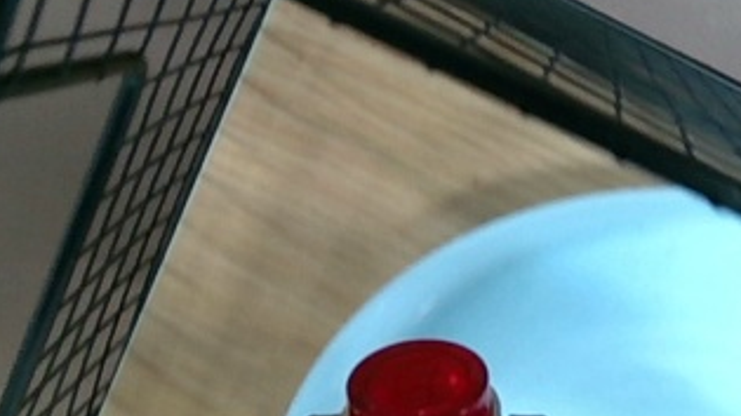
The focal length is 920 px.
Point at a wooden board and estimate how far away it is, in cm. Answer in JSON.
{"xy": [354, 160], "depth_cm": 21.0}
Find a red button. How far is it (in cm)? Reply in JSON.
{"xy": [422, 403], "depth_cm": 13.9}
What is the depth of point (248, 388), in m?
0.223
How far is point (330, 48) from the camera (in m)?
0.206
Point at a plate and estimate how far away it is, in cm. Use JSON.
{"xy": [737, 386], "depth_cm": 21.0}
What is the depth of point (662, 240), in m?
0.200
